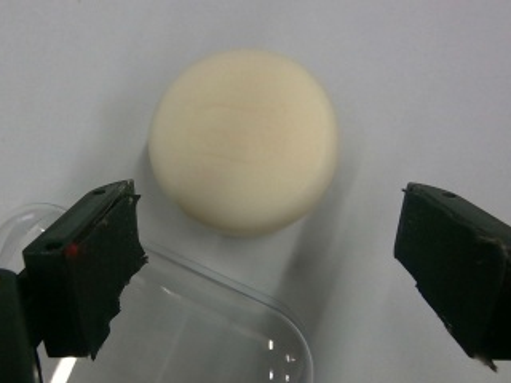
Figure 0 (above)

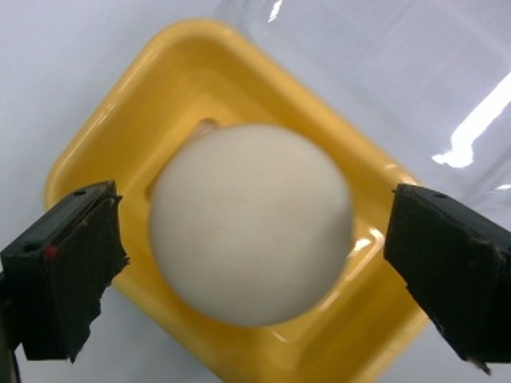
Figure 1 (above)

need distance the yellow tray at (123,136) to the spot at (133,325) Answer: Roughly 86mm.
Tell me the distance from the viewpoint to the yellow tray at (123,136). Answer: Roughly 126mm.
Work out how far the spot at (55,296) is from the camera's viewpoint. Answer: Roughly 61mm.
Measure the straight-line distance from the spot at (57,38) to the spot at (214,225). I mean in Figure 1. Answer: Roughly 126mm.
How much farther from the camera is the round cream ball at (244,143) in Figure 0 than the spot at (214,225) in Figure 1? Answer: 25mm.
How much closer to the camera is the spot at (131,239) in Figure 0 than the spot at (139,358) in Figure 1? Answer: 67mm.
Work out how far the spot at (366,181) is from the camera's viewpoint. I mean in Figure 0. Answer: Roughly 147mm.
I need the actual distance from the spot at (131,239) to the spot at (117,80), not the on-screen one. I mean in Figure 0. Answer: Roughly 102mm.
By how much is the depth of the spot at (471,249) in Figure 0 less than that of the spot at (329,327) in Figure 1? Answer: 72mm.
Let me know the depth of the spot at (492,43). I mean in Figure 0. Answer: Roughly 153mm.
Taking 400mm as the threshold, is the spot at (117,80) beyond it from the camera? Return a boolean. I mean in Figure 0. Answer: False
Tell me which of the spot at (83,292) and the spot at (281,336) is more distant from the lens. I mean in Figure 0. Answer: The spot at (281,336).
